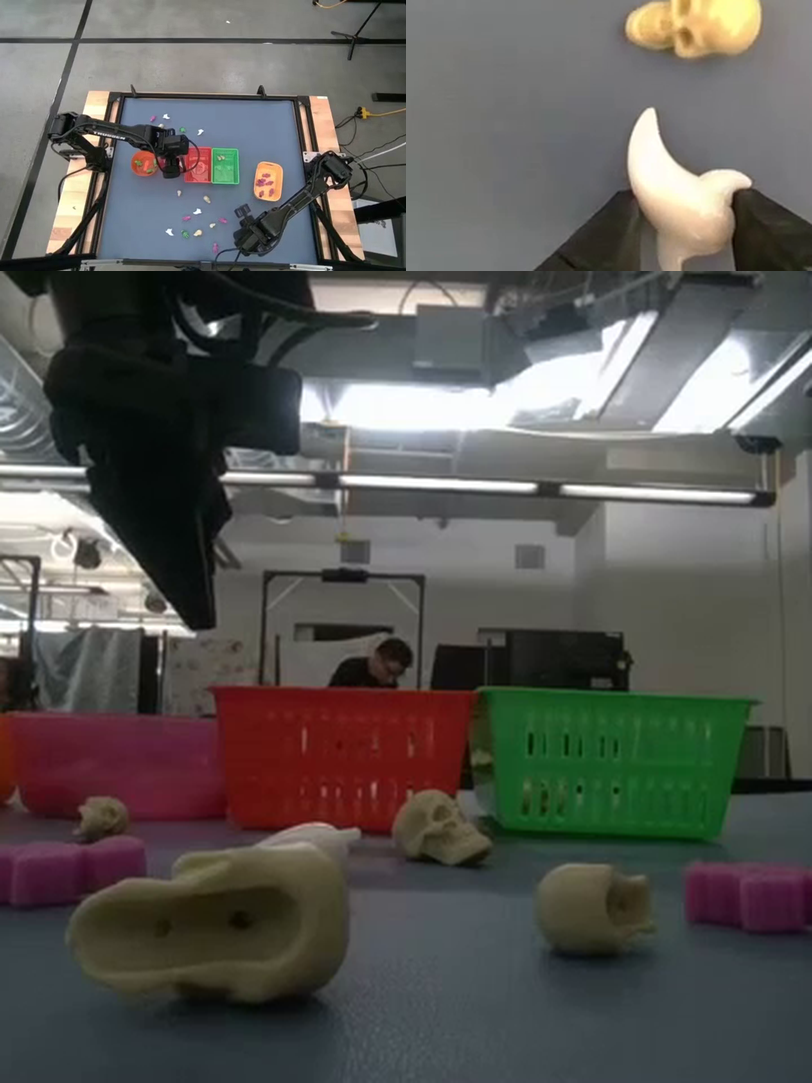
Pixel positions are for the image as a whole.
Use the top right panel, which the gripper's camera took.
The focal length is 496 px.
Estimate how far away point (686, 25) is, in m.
0.090
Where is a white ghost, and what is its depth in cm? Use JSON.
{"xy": [674, 188], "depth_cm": 10.4}
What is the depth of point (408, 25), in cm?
9.8
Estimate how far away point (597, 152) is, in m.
0.106
